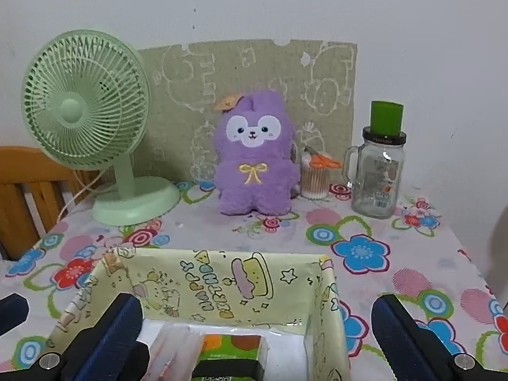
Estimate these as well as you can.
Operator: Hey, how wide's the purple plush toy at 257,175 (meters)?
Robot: Probably around 0.121m.
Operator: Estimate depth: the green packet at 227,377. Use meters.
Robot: Its depth is about 0.208m.
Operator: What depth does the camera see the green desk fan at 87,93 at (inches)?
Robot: Its depth is about 13.2in.
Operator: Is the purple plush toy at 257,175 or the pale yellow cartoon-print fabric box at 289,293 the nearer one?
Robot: The pale yellow cartoon-print fabric box is closer to the camera.
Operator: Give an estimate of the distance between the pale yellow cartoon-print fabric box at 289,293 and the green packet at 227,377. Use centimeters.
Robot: 8.9cm or so.
